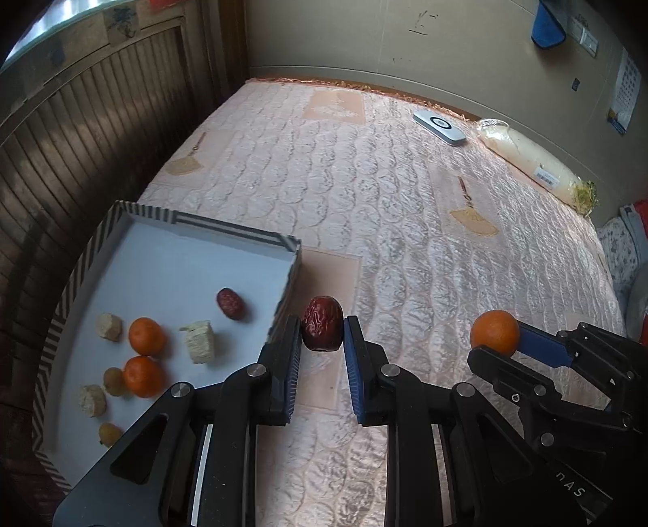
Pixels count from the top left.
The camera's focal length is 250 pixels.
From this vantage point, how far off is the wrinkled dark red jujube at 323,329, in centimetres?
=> The depth is 11.5cm.
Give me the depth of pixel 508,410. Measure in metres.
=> Estimated at 0.156m.
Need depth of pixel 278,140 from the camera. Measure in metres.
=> Maybe 0.319m.
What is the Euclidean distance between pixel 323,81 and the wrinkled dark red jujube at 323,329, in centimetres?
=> Looks like 56.1cm.
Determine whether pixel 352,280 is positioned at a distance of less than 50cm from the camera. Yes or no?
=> yes
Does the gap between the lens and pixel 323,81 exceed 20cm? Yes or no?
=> yes
